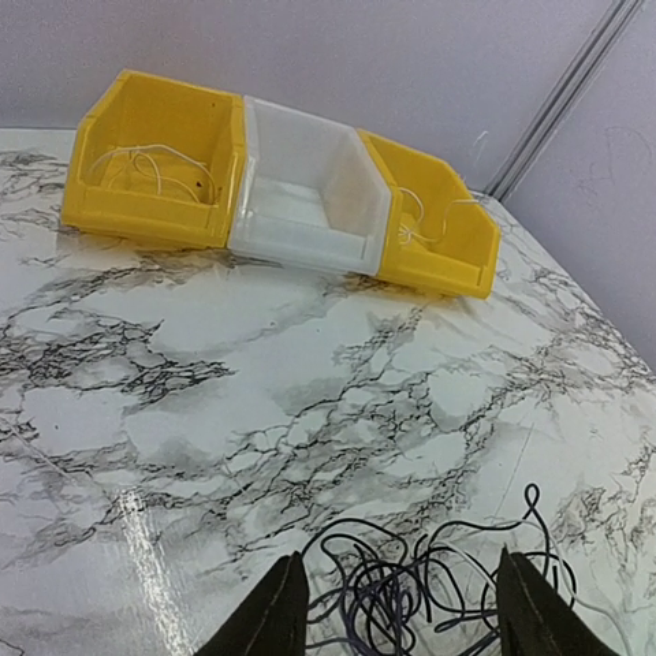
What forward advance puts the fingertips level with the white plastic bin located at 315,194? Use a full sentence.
Measured along the approach axis, the fingertips are short of the white plastic bin located at 315,194 by 419 mm.
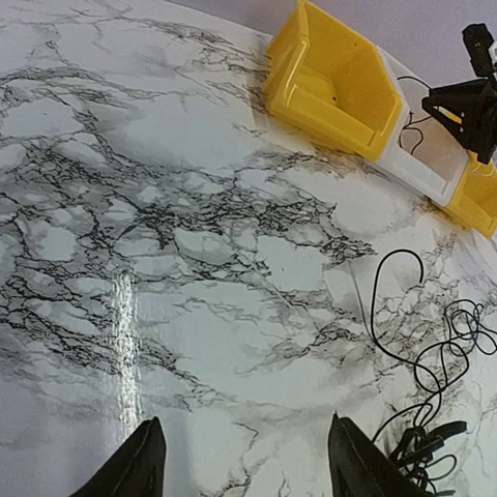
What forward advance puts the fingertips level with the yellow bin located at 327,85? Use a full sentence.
Measured along the approach axis, the fingertips are short of the yellow bin located at 327,85 by 394 mm.
